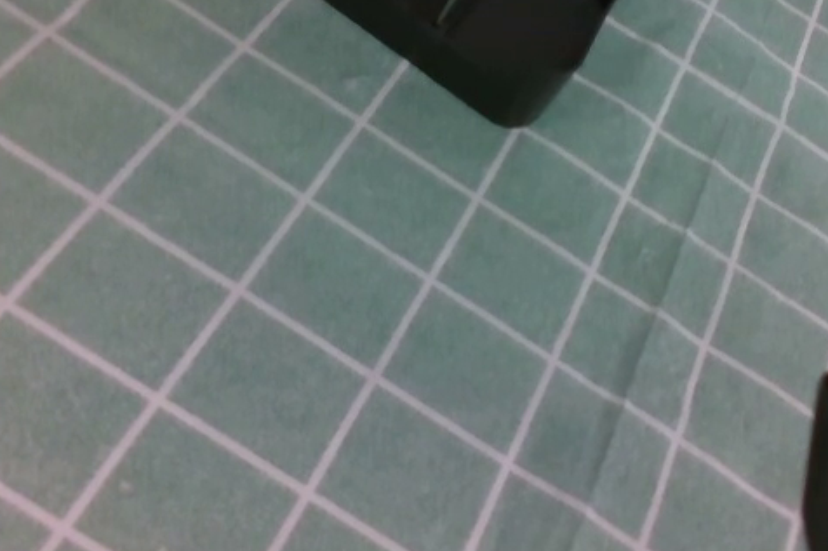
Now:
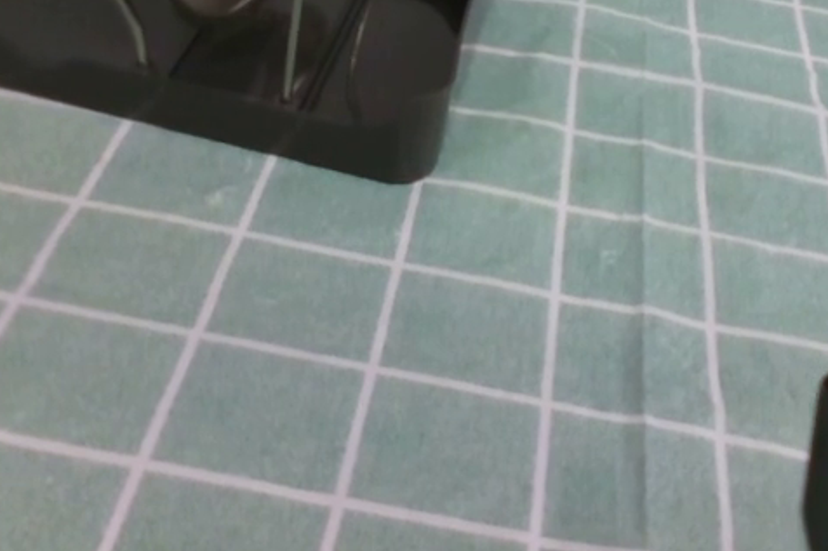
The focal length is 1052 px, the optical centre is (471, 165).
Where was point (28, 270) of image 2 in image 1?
[192, 94]
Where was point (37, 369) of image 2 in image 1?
[179, 183]
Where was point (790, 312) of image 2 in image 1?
[773, 356]
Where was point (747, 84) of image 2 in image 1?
[822, 139]
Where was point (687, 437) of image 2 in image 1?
[652, 429]
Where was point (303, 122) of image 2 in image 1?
[445, 48]
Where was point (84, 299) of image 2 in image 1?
[228, 136]
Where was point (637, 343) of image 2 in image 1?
[642, 337]
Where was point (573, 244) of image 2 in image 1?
[622, 232]
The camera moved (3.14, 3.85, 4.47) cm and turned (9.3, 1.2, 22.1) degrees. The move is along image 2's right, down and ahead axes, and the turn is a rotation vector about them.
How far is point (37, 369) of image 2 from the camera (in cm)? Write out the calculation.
In image 1: (179, 183)
Lens distortion: small
Corrected for the turn = (179, 183) rotated by (-9.3, -1.2, -22.1) degrees = (210, 469)
Parallax in x = 210 - 37 = 173 px
Pixels from centre = 210 - 471 = -261 px
Depth = (focal length * move right - pixels from centre * move ahead) / parallax = (1052 * 3.14 - (-261) * 4.47) / 173 = (3303.28 - (-1166.67)) / 173 = 4469.95 / 173 = 25.8 cm
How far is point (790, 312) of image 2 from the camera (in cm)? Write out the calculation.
In image 1: (773, 356)
Lens distortion: small
Corrected for the turn = (773, 356) rotated by (-9.3, -1.2, -22.1) degrees = (844, 403)
Parallax in y = 403 - 312 = 91 px
Pixels from centre = 403 - 165 = 238 px
Depth = (focal length * move down - pixels from centre * move ahead) / parallax = (1052 * 3.85 - 238 * 4.47) / 91 = (4050.2 - 1063.86) / 91 = 2986.34 / 91 = 32.8 cm
